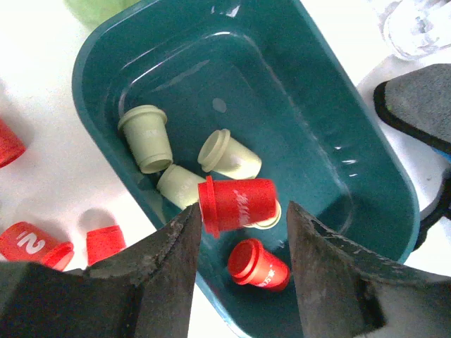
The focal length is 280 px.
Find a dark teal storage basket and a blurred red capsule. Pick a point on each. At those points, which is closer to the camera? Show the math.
Dark teal storage basket: at (317, 126), depth ≈ 24.4 cm
Blurred red capsule: at (236, 204), depth ≈ 14.0 cm
Depths: 14.0 < 24.4
Closer to the camera: blurred red capsule
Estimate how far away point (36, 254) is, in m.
0.184
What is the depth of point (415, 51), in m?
0.268
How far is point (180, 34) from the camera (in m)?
0.216
